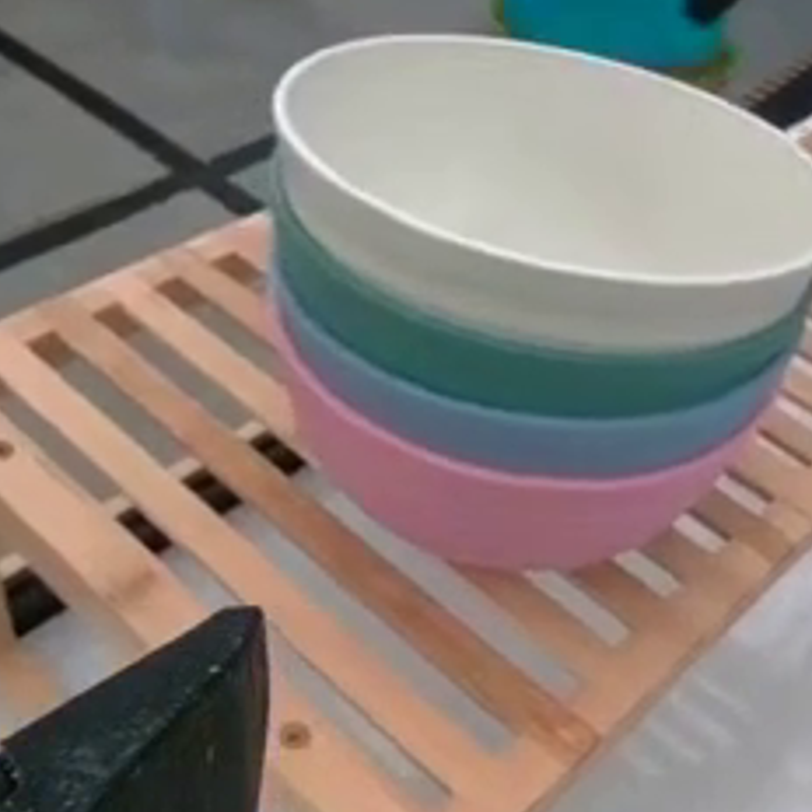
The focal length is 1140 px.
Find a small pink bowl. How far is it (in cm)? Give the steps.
Pixel: (491, 519)
Edge pixels: (303, 438), (689, 507)
Size in the image = √((689 - 303)² + (507 - 438)²) = 392 px
Physical size ≈ 10.8 cm
Depth = focal length × physical size / size in the image = 1140 × 10.8 / 392 = 31.4 cm
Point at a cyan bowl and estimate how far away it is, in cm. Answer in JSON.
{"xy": [537, 379], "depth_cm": 25.8}
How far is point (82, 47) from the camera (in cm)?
278.8
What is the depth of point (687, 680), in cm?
55.4
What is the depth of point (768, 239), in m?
0.32
